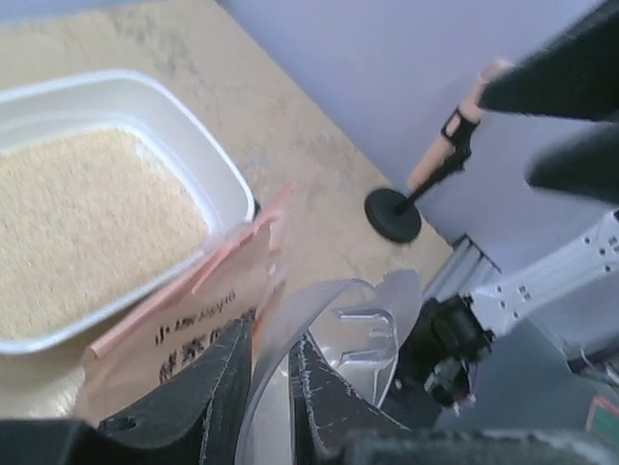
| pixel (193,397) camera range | 8.3 centimetres |
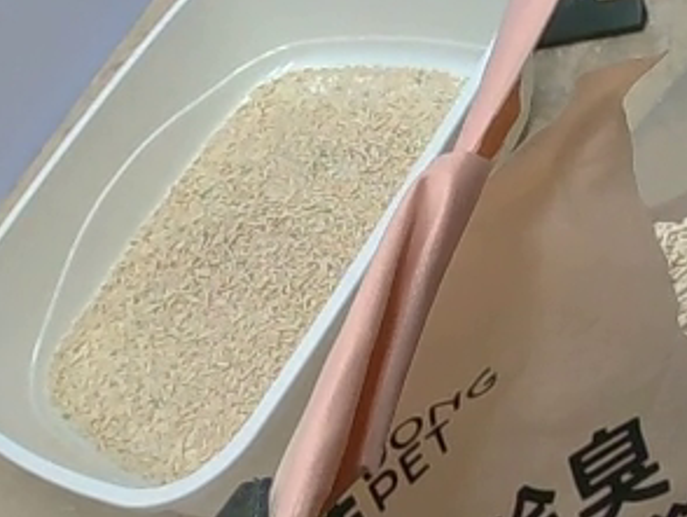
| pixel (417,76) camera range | 58.8 centimetres |
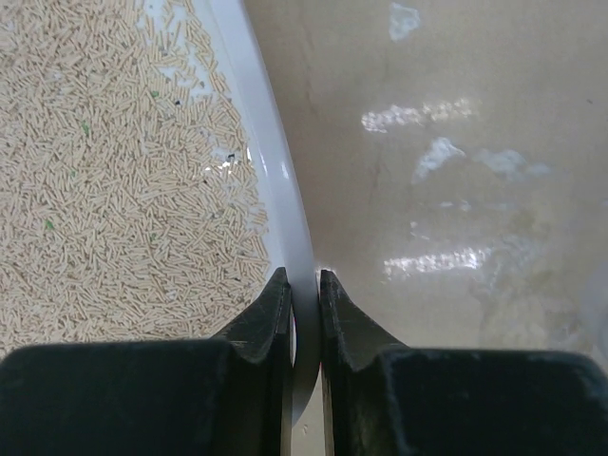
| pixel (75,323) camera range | 22.3 centimetres |
